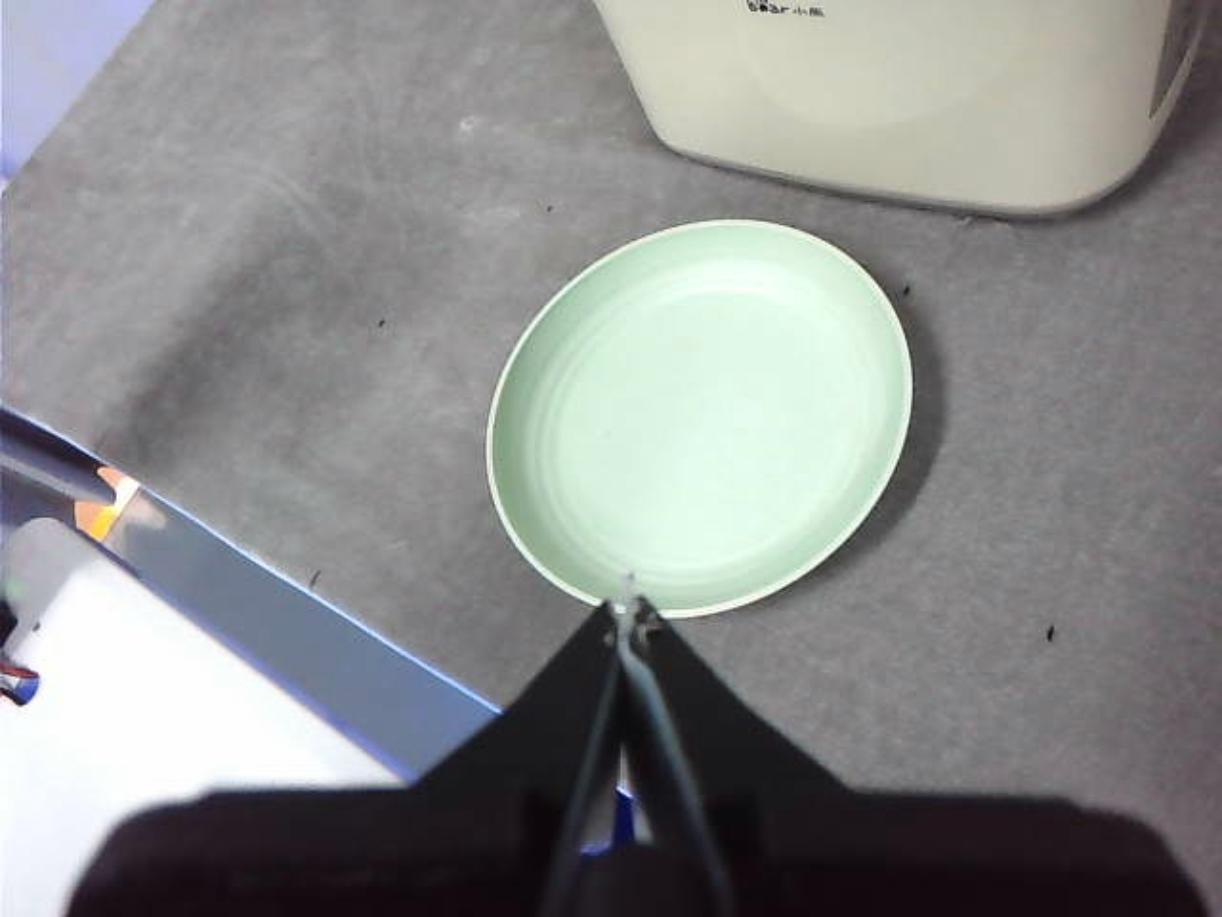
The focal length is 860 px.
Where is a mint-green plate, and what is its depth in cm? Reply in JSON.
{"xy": [697, 425], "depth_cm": 40.0}
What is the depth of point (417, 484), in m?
0.450
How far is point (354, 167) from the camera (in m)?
0.578
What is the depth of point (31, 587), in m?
0.521
